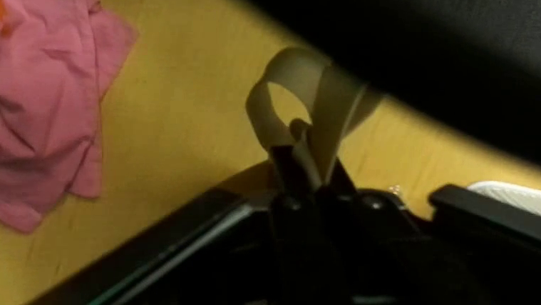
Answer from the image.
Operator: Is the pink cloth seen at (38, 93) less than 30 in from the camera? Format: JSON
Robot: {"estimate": true}
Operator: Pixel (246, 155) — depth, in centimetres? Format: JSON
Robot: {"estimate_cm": 45.1}
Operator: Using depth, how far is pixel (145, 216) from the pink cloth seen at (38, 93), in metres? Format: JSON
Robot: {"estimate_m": 0.143}
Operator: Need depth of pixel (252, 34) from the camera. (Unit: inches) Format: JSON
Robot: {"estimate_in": 17.1}
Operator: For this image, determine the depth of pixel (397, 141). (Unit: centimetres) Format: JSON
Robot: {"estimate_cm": 43.9}
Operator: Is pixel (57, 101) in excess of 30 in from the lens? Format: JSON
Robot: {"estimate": false}
